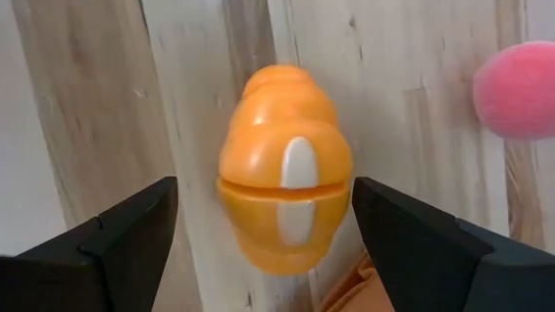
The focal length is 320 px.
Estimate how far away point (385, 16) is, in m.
0.119
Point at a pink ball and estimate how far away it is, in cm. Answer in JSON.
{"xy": [514, 79], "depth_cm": 10.4}
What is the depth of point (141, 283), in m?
0.076
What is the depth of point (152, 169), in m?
0.119
